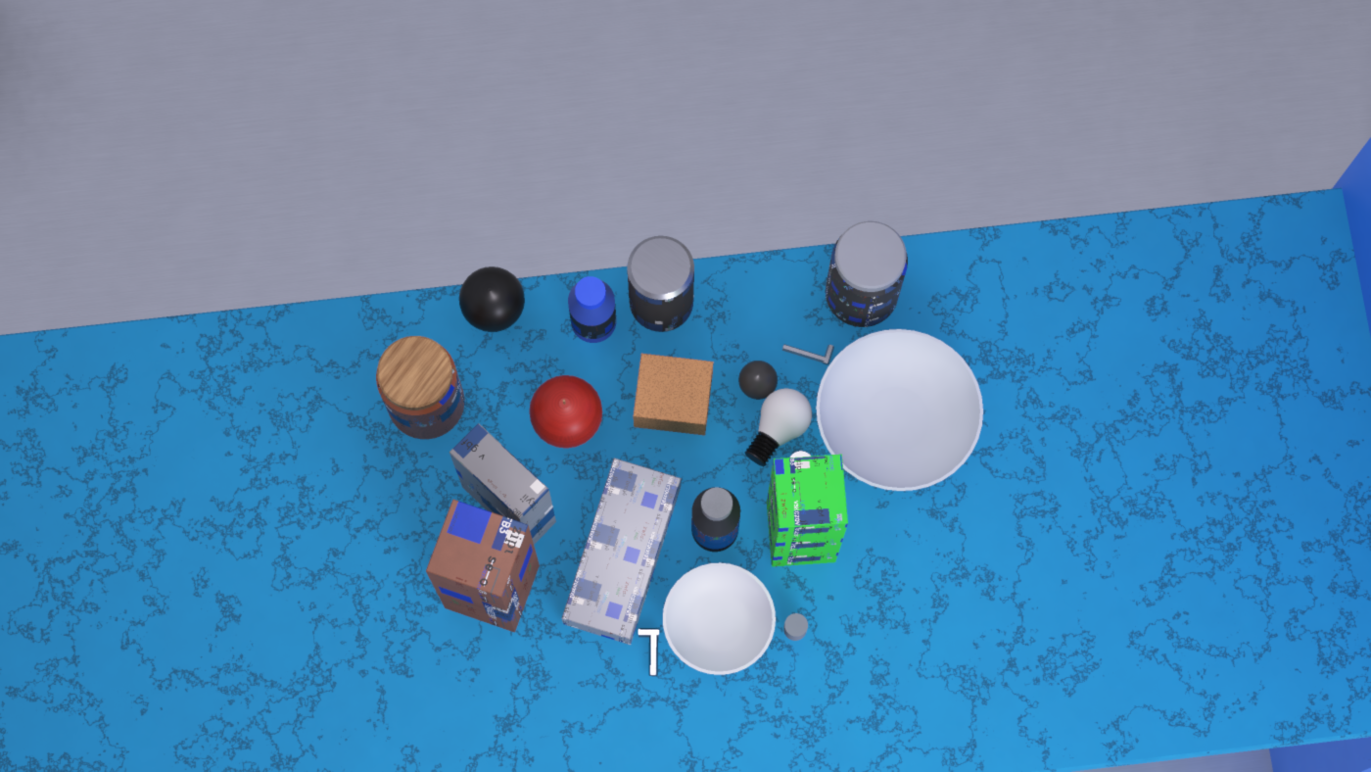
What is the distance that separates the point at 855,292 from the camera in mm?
2483

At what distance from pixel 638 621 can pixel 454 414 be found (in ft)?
0.905

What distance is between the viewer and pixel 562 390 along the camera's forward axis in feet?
8.220

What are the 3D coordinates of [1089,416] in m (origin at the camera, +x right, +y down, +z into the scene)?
(0.411, 0.031, 2.568)

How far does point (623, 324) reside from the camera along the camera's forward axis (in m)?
2.592

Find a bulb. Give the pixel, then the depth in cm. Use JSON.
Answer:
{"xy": [780, 423], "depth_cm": 251.8}

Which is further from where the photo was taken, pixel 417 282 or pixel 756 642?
pixel 417 282

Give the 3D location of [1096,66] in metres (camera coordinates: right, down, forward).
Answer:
(0.559, -0.435, 3.438)

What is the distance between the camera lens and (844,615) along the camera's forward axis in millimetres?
2515

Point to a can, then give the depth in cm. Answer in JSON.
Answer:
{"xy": [661, 283], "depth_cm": 247.6}

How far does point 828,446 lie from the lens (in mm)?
2514

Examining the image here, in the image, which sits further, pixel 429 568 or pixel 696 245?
pixel 696 245

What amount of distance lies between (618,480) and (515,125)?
101.8cm

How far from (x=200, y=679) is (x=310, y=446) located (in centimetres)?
25.7

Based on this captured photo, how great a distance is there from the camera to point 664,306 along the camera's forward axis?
2497 millimetres

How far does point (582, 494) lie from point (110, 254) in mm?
1090

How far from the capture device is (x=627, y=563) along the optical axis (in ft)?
8.170

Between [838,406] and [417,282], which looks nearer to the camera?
[838,406]

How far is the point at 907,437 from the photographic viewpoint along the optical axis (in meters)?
2.558
